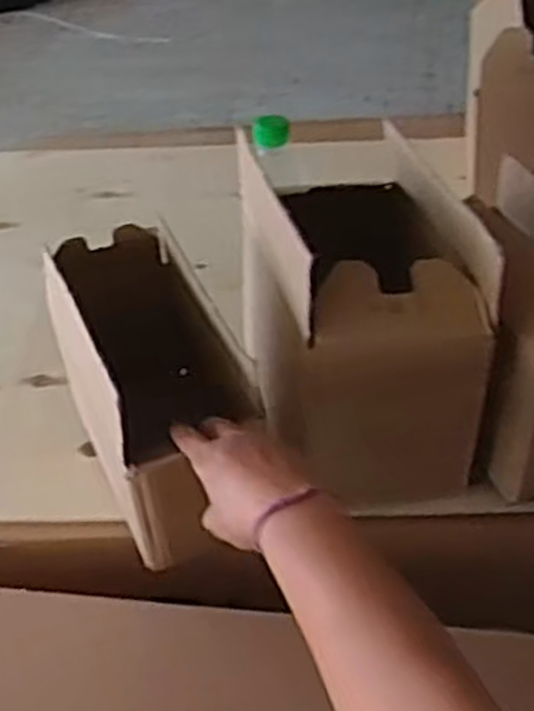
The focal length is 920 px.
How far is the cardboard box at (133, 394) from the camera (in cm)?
72.2
